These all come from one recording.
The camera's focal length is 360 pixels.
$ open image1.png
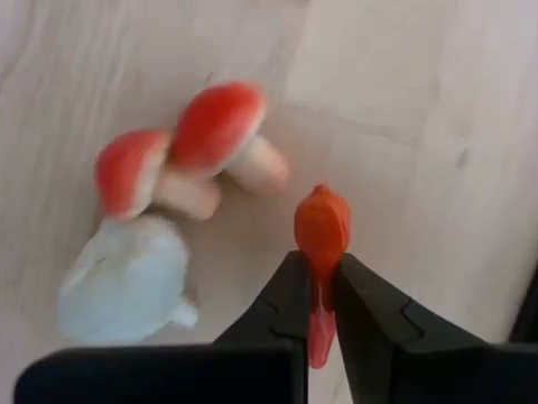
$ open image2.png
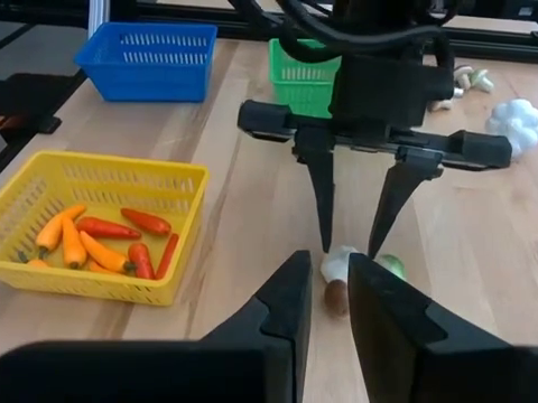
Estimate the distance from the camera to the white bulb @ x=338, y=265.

279 millimetres

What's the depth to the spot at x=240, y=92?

494 millimetres

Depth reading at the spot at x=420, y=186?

371 millimetres

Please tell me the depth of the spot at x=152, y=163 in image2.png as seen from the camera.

309 millimetres

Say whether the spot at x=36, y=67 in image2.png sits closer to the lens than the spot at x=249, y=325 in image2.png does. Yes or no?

No

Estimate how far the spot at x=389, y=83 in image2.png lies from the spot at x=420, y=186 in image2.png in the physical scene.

190 millimetres

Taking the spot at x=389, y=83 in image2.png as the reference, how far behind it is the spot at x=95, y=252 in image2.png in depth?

90 millimetres

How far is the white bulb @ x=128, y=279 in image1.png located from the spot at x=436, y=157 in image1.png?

104 millimetres

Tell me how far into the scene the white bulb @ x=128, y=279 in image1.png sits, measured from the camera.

90 millimetres

